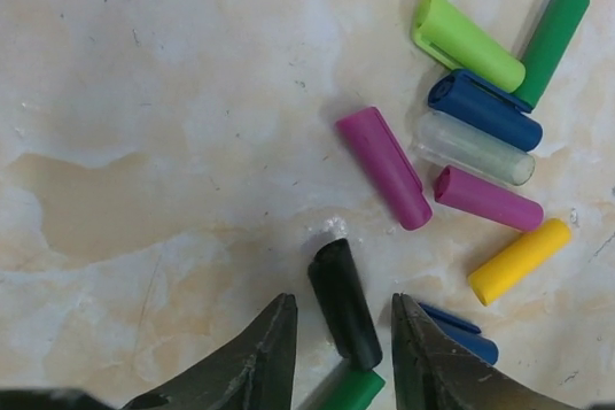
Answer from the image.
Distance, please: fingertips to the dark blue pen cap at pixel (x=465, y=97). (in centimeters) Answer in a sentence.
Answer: The dark blue pen cap at pixel (x=465, y=97) sits 7.4 centimeters from the gripper's fingertips.
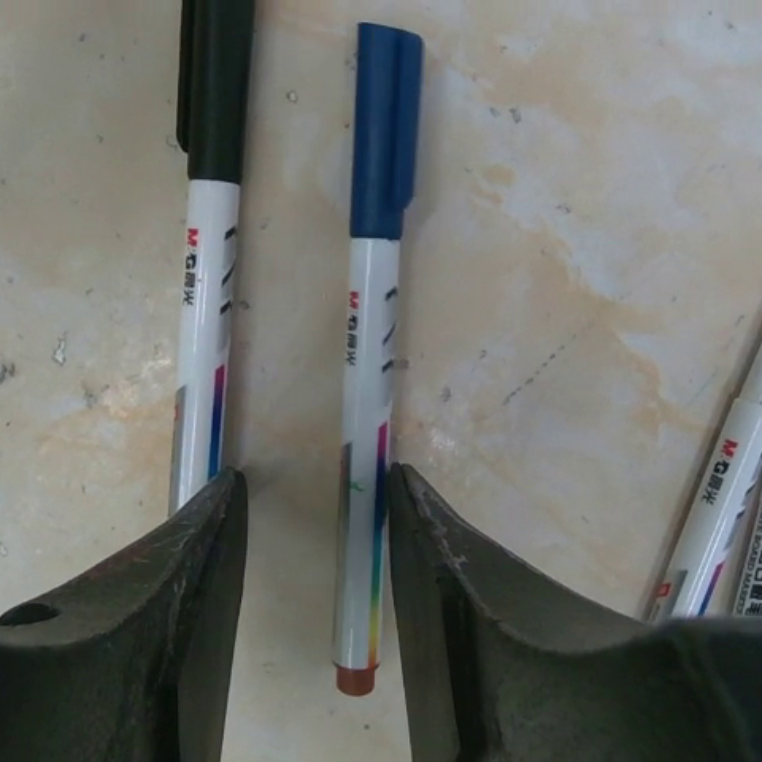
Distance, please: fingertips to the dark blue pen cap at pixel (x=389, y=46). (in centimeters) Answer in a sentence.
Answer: The dark blue pen cap at pixel (x=389, y=46) sits 8.8 centimeters from the gripper's fingertips.
